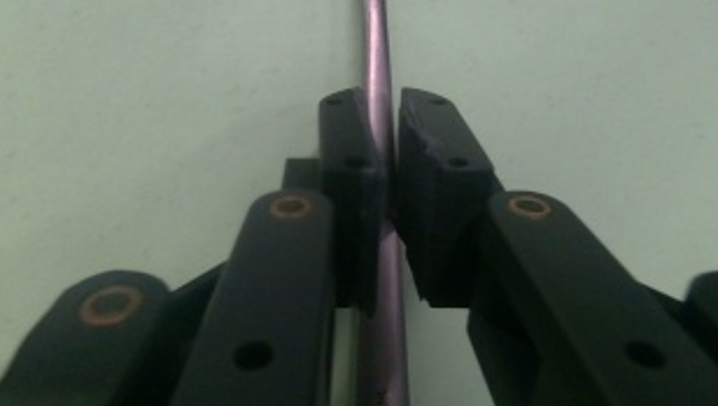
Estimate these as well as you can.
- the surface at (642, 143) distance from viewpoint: 13cm
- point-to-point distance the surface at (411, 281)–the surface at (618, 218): 6cm
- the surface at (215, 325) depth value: 5cm
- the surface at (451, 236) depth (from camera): 8cm
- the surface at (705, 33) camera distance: 14cm
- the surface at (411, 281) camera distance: 11cm
